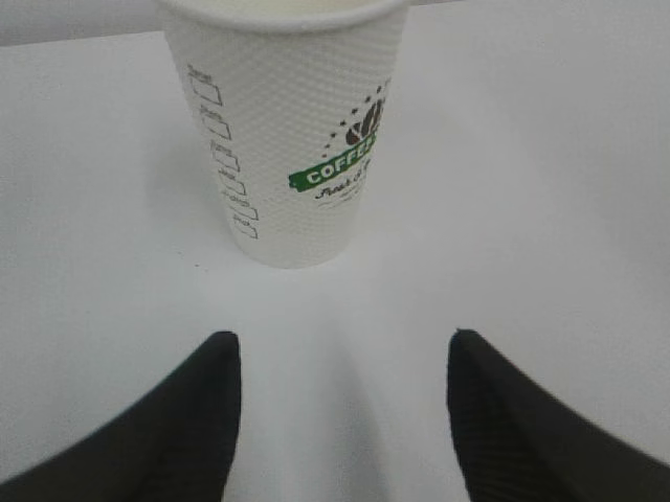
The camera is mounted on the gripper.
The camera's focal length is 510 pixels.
**Question:** What would it take, sideways and vertically, for the arm to point at the cup at <286, 126>? (in inches)
**Answer:** left: 0.7 and up: 1.9

**Question:** How far forward, along the gripper's axis, is the cup at <286, 126> from the tips of the jaws? (in inches)
**Answer:** 2.1

